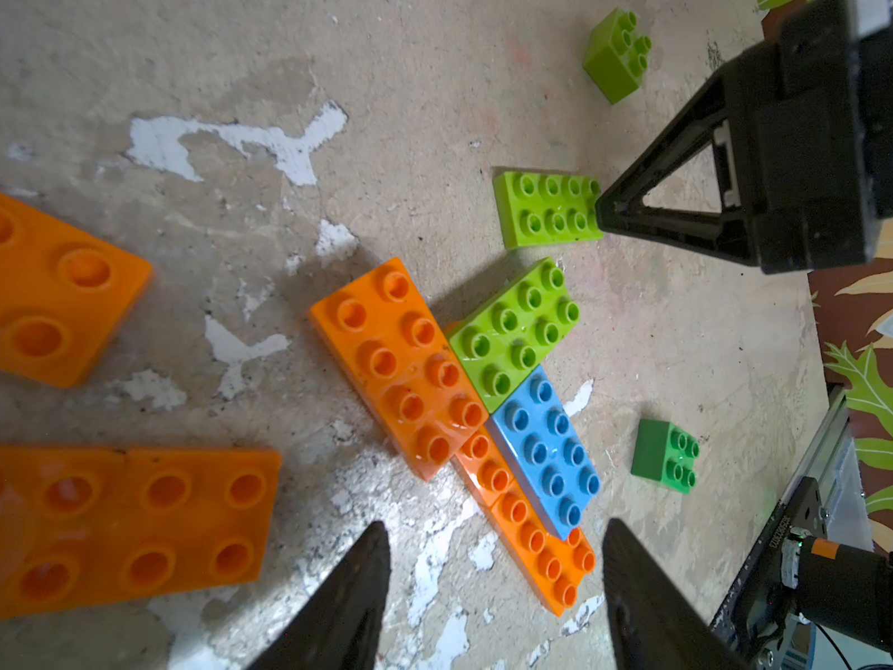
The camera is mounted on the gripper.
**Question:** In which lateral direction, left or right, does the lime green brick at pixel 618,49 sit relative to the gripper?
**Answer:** right

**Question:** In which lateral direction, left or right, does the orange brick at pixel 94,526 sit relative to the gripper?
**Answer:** left

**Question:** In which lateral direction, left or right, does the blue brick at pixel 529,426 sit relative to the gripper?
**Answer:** right

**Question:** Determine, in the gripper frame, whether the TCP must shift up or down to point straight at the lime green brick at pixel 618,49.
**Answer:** up

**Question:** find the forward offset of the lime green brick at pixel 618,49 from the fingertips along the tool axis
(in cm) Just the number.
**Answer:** 19.1

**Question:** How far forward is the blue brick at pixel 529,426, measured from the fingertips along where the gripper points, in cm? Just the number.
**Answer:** 5.5

